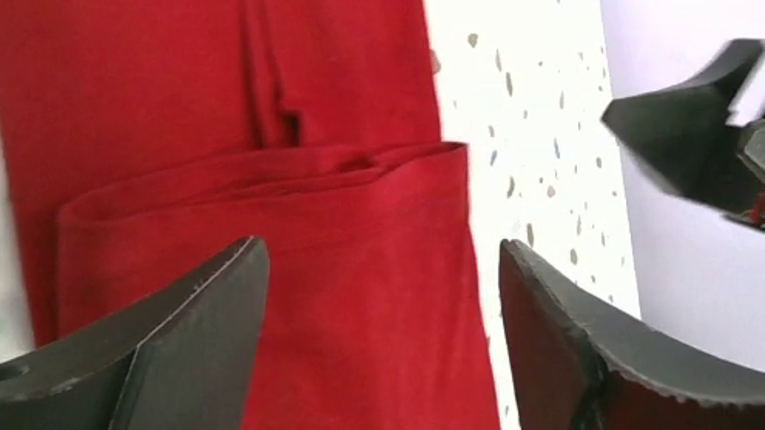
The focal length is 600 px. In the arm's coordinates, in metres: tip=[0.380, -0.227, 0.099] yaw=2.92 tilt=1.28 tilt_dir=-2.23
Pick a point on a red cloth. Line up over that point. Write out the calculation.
Red cloth: at (207, 37)
Going straight down, the gripper lands at: (181, 257)
Offset right in the image ~ 0.008 m
Offset up in the image ~ 0.081 m
Image right, in the arm's axes = (cos(yaw), sin(yaw)) = (cos(2.92), sin(2.92)) = (-0.976, 0.220)
Image up, in the arm's axes = (-sin(yaw), cos(yaw)) = (-0.220, -0.976)
Move = offset right * image right + offset up * image up = 0.008 * (-0.976, 0.220) + 0.081 * (-0.220, -0.976) = (-0.026, -0.077) m
Target = tip + move = (0.380, -0.227) + (-0.026, -0.077) = (0.354, -0.304) m
Length of the move = sqrt((-0.026)**2 + (-0.077)**2) = 0.081 m
Lined up already (within 0.02 m)? 0.081 >= 0.02, so no
